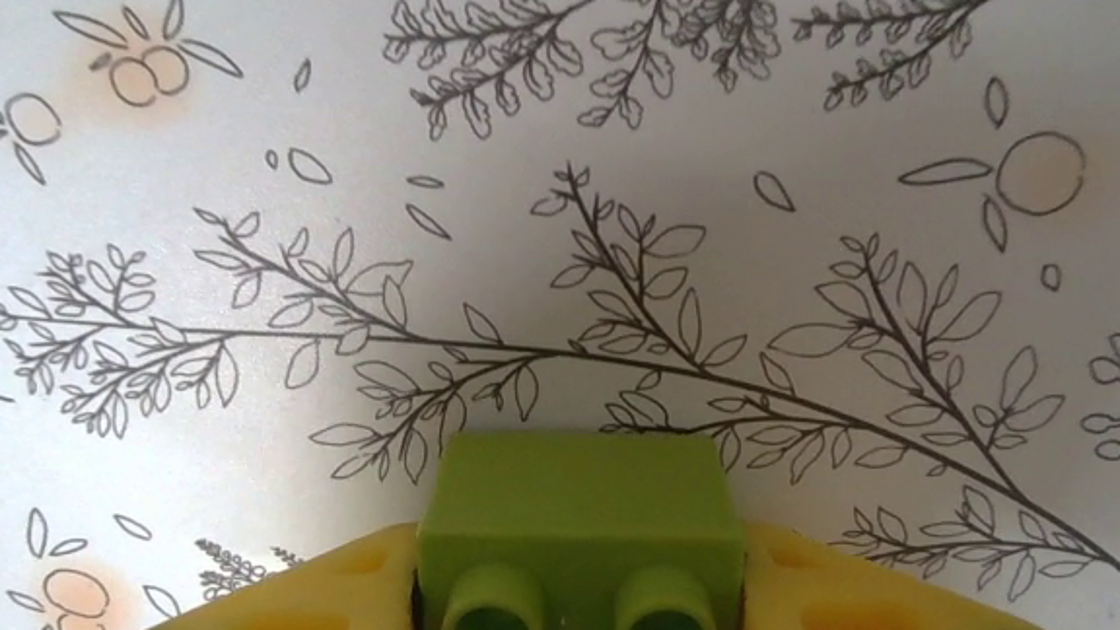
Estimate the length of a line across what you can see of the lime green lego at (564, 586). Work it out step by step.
Real span ≈ 3.2 cm
Edge pixels: (420, 586), (741, 586)
Apparent span = 741 − 420 = 321 px
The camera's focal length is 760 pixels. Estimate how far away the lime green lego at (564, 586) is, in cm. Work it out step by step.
Distance from the camera = focal length × real span / apparent span = 760 × 3.2 / 321 = 7.6 cm
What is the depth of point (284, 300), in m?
0.087
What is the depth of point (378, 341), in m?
0.088
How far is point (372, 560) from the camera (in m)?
0.080
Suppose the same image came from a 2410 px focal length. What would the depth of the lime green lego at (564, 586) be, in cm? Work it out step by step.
Distance from the camera = focal length × real span / apparent span = 2410 × 3.2 / 321 = 24.0 cm
